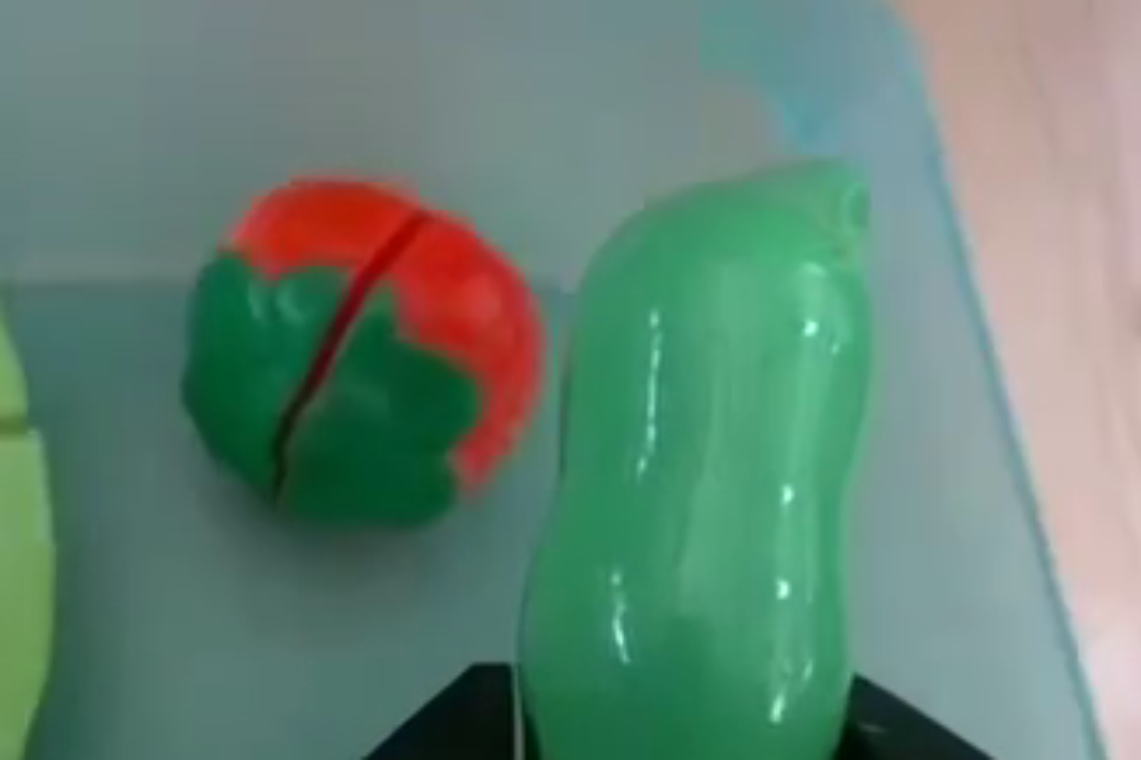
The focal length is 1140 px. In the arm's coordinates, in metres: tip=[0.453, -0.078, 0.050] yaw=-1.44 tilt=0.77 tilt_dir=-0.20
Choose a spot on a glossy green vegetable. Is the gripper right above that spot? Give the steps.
Glossy green vegetable: pixel (687, 506)
Going straight down, the gripper lands at: (647, 715)
Gap right in the picture ≈ -0.009 m, ignoring height (the point only appears right of the landing spot because of the viewpoint)
Gap up in the picture ≈ 0.009 m
Picture right, in the arm's axes = (cos(yaw), sin(yaw)) = (cos(-1.44), sin(-1.44)) = (0.130, -0.991)
Picture up, in the arm's axes = (-sin(yaw), cos(yaw)) = (0.991, 0.130)
Move = gap right × picture right + gap up × picture up = -0.009 × (0.130, -0.991) + 0.009 × (0.991, 0.130) = (0.008, 0.010) m
New position = tip + move = (0.453, -0.078) + (0.008, 0.010) = (0.461, -0.068) m
Length of the move = √(0.008² + 0.010²) = 0.013 m
Lined up (within 0.02 m)? 0.013 < 0.02, so yes
